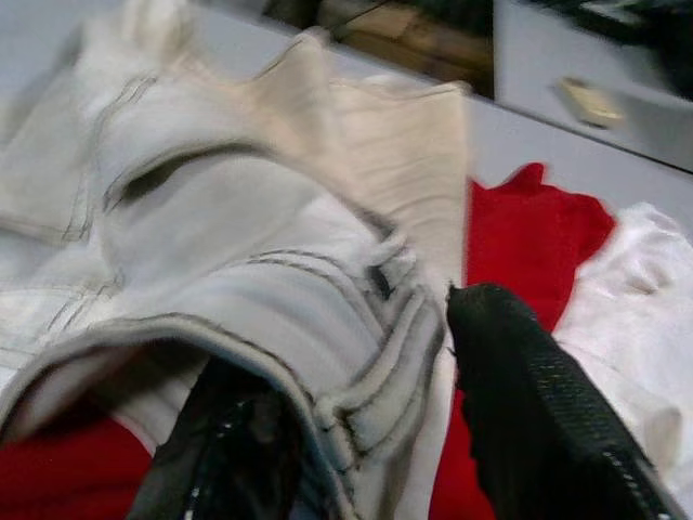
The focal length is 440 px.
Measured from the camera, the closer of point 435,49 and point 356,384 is point 356,384.
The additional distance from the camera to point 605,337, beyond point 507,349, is 0.20 m.
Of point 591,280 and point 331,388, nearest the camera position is point 331,388.
